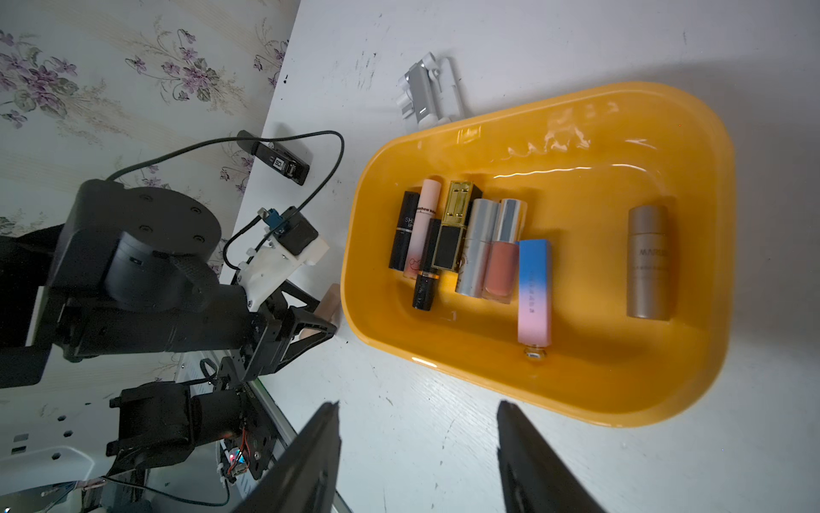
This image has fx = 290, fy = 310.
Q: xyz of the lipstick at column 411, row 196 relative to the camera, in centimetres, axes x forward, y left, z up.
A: 28.5, 0.1, 5.4
